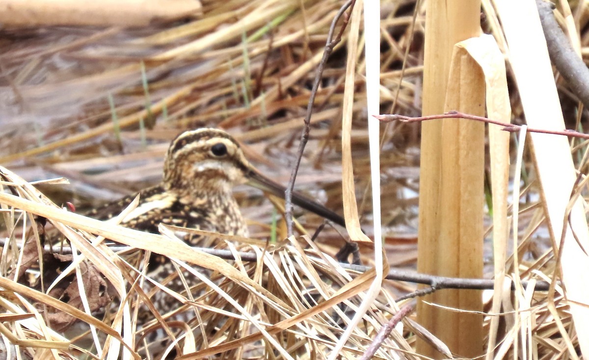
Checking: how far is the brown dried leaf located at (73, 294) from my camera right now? That's 64.5cm.
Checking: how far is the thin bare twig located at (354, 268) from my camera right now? That's 64.2cm.
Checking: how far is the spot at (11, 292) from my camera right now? That's 60.5cm.
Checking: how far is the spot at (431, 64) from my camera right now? That's 62.0cm.
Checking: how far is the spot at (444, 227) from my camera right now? That's 62.3cm.
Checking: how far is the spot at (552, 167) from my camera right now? That's 57.3cm.
